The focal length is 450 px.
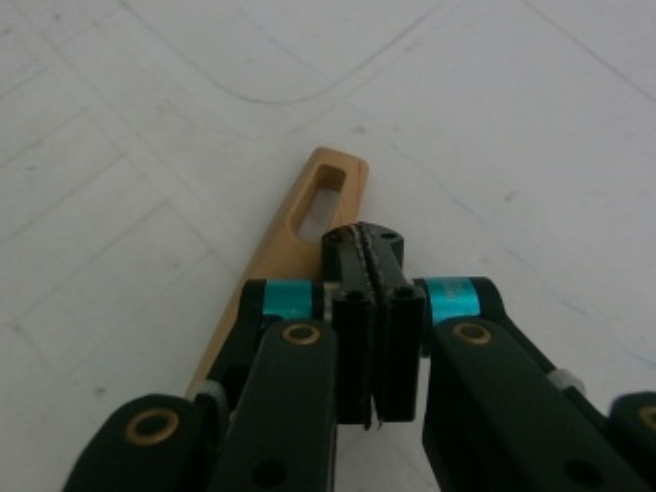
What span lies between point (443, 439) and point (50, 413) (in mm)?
88

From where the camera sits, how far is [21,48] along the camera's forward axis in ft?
0.422

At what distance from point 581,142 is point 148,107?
127 millimetres

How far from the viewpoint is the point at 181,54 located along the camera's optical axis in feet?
0.434

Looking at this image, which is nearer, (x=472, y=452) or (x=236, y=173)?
(x=472, y=452)

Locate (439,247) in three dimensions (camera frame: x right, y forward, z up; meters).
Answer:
(0.030, 0.121, 0.000)

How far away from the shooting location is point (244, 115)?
0.128 m

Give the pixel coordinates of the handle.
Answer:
[306,232]

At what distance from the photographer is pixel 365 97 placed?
0.133 meters

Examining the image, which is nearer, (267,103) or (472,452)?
(472,452)

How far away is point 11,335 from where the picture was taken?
10.4 centimetres

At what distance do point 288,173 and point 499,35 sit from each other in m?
0.083

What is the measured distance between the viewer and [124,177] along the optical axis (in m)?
0.119

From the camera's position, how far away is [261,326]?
3.04 inches

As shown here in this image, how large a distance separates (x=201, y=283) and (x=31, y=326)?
42mm

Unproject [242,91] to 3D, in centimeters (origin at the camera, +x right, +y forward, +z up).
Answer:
(-2.5, 13.0, 4.6)

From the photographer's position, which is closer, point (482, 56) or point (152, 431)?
point (152, 431)

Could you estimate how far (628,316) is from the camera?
0.392ft
